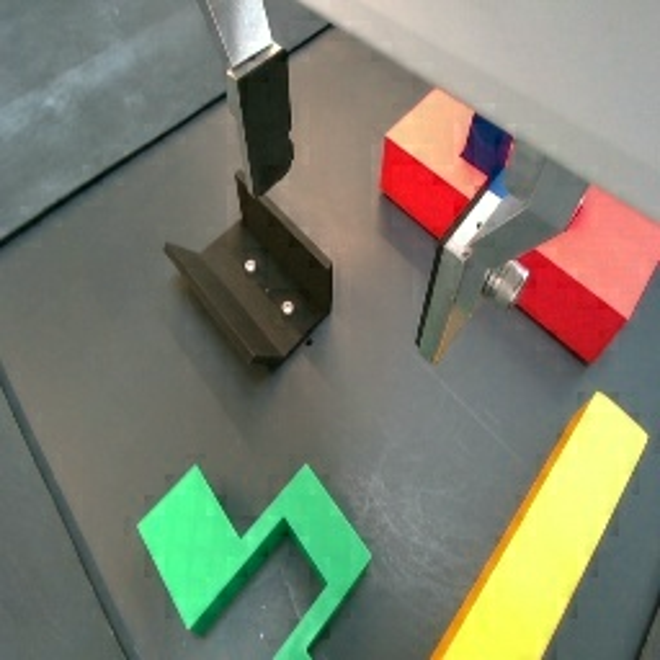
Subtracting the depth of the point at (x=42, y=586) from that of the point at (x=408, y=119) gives fourteen centimetres.
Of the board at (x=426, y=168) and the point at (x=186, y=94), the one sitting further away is the point at (x=186, y=94).
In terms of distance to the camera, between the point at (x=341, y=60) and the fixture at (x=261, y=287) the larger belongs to the point at (x=341, y=60).
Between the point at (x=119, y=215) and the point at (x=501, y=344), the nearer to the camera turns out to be the point at (x=501, y=344).
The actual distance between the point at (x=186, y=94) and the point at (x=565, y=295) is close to forty-three centimetres.
